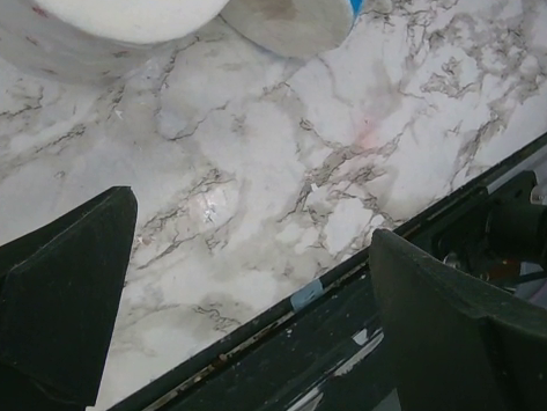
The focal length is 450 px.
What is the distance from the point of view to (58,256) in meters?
0.10

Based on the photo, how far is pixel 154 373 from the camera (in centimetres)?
30.8

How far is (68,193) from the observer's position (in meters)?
0.27

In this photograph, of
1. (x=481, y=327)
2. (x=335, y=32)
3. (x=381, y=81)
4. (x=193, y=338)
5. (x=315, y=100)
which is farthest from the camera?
(x=381, y=81)

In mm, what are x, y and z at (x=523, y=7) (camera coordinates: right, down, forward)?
(300, -237, 532)

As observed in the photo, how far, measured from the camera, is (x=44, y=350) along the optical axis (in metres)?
0.09

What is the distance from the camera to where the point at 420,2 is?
42.9 cm

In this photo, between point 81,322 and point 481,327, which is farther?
point 81,322

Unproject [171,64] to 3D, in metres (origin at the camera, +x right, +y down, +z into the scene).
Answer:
(-0.068, -0.094, 0.297)

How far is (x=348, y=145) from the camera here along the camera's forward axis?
0.39m

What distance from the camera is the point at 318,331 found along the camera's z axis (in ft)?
1.28

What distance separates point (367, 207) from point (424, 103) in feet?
0.41

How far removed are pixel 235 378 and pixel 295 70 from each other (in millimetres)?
241

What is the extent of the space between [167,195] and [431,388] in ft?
0.77

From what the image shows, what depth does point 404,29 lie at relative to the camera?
41.9 cm

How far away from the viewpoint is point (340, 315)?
402 mm

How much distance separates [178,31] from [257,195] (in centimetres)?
17.6

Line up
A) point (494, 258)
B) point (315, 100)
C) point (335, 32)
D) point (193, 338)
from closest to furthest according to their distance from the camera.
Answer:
point (335, 32) → point (193, 338) → point (315, 100) → point (494, 258)

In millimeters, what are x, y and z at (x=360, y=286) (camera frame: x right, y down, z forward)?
(78, 72, 413)

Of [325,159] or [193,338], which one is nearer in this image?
[193,338]

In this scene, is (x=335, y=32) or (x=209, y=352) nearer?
(x=335, y=32)

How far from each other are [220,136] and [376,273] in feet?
0.67

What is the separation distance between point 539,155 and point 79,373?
61.4 cm
